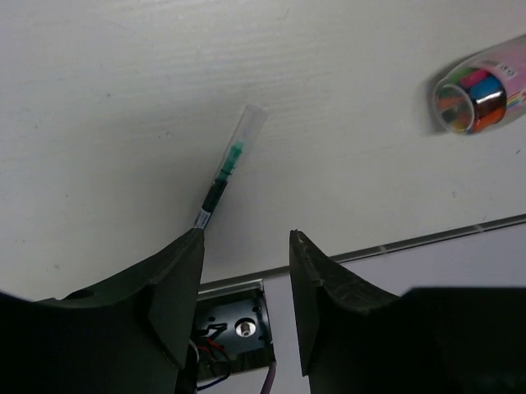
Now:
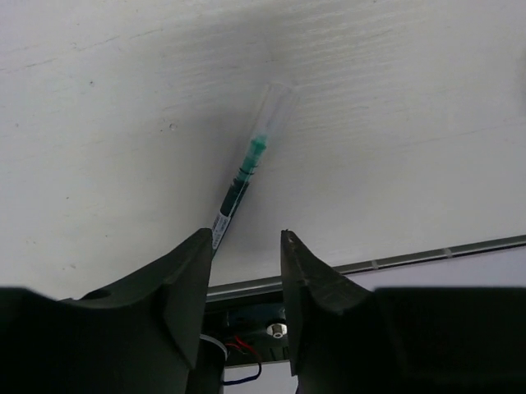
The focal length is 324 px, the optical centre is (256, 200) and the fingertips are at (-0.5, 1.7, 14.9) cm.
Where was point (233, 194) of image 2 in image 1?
[216, 192]
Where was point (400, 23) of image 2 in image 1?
[335, 67]
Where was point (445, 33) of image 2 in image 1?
[363, 76]
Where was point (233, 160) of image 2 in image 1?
[215, 163]
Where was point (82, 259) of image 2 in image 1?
[68, 261]
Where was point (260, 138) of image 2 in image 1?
[238, 144]
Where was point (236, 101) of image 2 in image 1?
[221, 115]
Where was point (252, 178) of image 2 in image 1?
[231, 179]
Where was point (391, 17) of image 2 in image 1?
[329, 63]
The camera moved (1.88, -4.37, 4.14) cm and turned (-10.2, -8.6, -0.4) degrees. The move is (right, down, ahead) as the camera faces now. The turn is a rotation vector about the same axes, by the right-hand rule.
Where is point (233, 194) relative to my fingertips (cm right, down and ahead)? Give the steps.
Same point in image 1: (216, 192)
Lens distortion: small
Corrected for the turn = (216, 192) rotated by (10.2, 8.6, 0.4) degrees = (265, 133)
Disparity in y = 133 - 194 = -61 px
Pixels from centre = 133 - 200 = -67 px
Depth = (focal length * move down - pixels from centre * move ahead) / disparity = (324 * (-4.37) - (-67) * 4.14) / (-61) = (-1415.88 - (-277.38)) / (-61) = -1138.5 / (-61) = 18.7 cm
Right of the camera = (x - centre x) * depth / focal length = (233 - 256) * 18.7 / 324 = -1.3 cm
Down from the camera = (y - centre y) * depth / focal length = (194 - 200) * 18.7 / 324 = -0.3 cm
Offset = (right, down, depth) - fingertips = (-1.3, -0.3, 18.7) - (-0.5, 1.7, 14.9) = (-0.8, -2.0, 3.8) cm
Between the fingers? no
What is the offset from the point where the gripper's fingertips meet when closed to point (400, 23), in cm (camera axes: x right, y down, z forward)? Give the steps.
Same point in image 1: (335, 67)
Lens distortion: small
Corrected for the turn = (335, 67) rotated by (10.2, 8.6, 0.4) degrees = (401, -16)
Disparity in y = -16 - 23 = -39 px
Pixels from centre = -16 - 200 = -216 px
Depth = (focal length * move down - pixels from centre * move ahead) / disparity = (324 * (-4.37) - (-216) * 4.14) / (-39) = (-1415.88 - (-894.24)) / (-39) = -521.64 / (-39) = 13.4 cm
Right of the camera ≈ 6.1 cm
Down from the camera ≈ -7.4 cm
Offset = (right, down, depth) - fingertips = (6.1, -7.4, 13.4) - (-0.5, 1.7, 14.9) = (6.6, -9.1, -1.5) cm
Between the fingers? no
